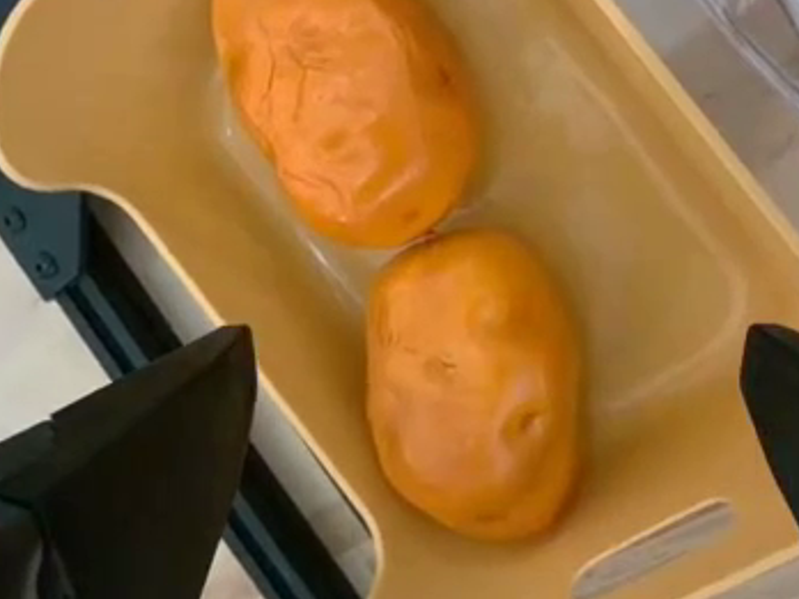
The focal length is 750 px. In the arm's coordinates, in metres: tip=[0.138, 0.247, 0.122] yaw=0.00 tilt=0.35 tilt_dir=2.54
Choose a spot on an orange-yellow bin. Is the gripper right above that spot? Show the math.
Orange-yellow bin: pixel (616, 182)
Spot straight below the gripper: (586, 235)
Error right in the image ≈ 0.009 m
Error up in the image ≈ 0.017 m
Image right, in the arm's axes = (cos(yaw), sin(yaw)) = (cos(0.00), sin(0.00)) = (1.000, 0.000)
Image up, in the arm's axes = (-sin(yaw), cos(yaw)) = (0.000, 1.000)
Move = error right × image right + error up × image up = 0.009 × (1.000, 0.000) + 0.017 × (0.000, 1.000) = (0.009, 0.017) m
Target = tip + move = (0.138, 0.247) + (0.009, 0.017) = (0.147, 0.264) m
Length of the move = √(0.009² + 0.017²) = 0.019 m
Lined up (within 0.02 m)? 0.019 < 0.02, so yes
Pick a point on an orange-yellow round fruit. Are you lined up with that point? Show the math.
Orange-yellow round fruit: pixel (340, 58)
Spot straight below the gripper: (586, 235)
Error right in the image ≈ -0.054 m
Error up in the image ≈ 0.051 m
Image right, in the arm's axes = (cos(yaw), sin(yaw)) = (cos(0.00), sin(0.00)) = (1.000, 0.000)
Image up, in the arm's axes = (-sin(yaw), cos(yaw)) = (0.000, 1.000)
Move = error right × image right + error up × image up = -0.054 × (1.000, 0.000) + 0.051 × (0.000, 1.000) = (-0.054, 0.051) m
Target = tip + move = (0.138, 0.247) + (-0.054, 0.051) = (0.084, 0.298) m
Length of the move = √((-0.054)² + 0.051²) = 0.074 m
Lined up (within 0.02 m)? 0.074 ≥ 0.02, so no
